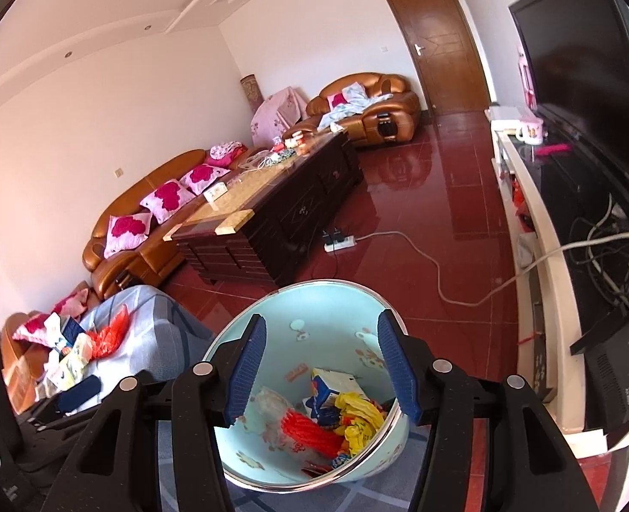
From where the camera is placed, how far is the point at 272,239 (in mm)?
1230

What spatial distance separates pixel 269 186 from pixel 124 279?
1386mm

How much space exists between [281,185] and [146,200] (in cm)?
180.5

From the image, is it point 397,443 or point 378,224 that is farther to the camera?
point 378,224

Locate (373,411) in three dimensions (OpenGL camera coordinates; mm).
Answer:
(66, -176, -255)

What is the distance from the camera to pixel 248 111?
372.6 cm

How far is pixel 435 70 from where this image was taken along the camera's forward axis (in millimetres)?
2493

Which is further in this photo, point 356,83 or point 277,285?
point 356,83

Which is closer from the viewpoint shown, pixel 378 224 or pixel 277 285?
pixel 277 285

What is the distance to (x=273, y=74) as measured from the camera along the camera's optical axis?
3.39 m

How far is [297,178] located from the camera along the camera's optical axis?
136.2cm

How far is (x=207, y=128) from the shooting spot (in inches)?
124.65

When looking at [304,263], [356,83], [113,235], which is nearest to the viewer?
[304,263]

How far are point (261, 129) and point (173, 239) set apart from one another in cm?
258.6

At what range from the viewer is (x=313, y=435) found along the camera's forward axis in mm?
253

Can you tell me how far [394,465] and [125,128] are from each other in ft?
11.73

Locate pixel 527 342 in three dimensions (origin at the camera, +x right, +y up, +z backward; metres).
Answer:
(0.560, -0.231, -0.501)

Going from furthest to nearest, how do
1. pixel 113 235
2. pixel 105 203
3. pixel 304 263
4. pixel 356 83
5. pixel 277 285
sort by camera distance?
pixel 356 83 > pixel 105 203 > pixel 113 235 > pixel 304 263 > pixel 277 285

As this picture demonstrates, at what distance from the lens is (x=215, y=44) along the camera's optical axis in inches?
121.41

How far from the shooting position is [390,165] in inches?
80.08

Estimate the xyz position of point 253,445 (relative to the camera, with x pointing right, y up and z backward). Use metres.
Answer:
(-0.071, -0.216, -0.238)

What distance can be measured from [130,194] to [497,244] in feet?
10.10

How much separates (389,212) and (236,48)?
4054 mm
